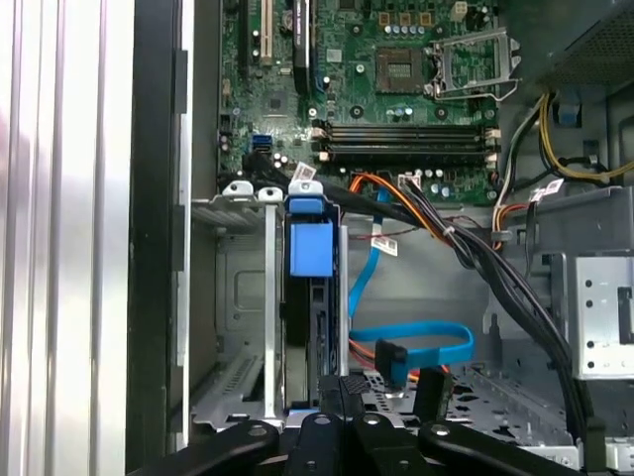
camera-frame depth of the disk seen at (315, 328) 201 mm
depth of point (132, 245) 180 mm
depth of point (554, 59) 279 mm
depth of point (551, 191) 267 mm
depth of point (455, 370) 346 mm
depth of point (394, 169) 338 mm
